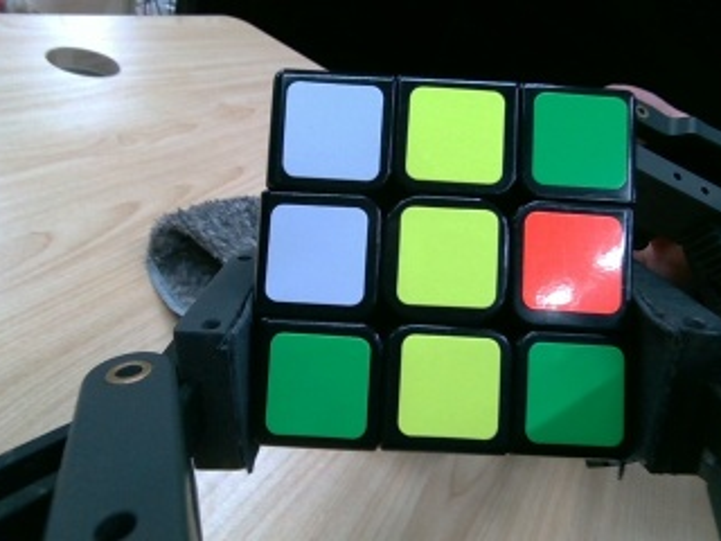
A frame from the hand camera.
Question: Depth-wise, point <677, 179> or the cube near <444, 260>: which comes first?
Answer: The cube near <444, 260>.

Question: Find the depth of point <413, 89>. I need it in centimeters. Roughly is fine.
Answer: Approx. 8 cm.

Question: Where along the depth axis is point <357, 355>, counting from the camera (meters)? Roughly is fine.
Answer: Approx. 0.08 m.

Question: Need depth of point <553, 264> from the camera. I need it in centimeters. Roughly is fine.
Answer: Approx. 8 cm.

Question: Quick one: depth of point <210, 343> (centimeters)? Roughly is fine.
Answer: Approx. 7 cm.

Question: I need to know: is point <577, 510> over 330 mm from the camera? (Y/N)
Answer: N.

